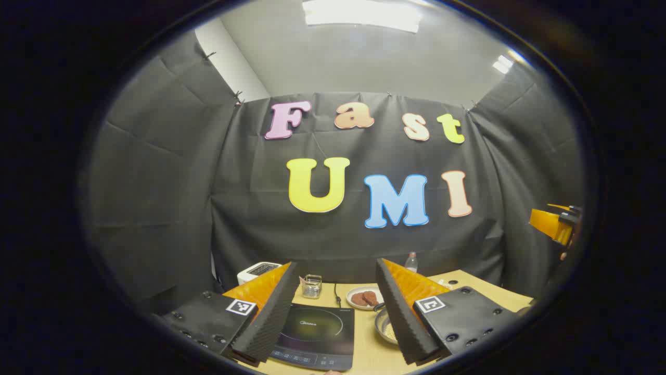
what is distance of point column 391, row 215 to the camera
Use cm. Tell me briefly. From the lens, point column 391, row 215 is about 86 centimetres away.
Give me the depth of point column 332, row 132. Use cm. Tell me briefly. The z-distance from the camera to point column 332, row 132 is 98 centimetres.
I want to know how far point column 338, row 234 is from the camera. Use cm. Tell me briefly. From where the picture was taken, point column 338, row 234 is about 85 centimetres away.
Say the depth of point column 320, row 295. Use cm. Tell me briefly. The camera is separated from point column 320, row 295 by 66 centimetres.
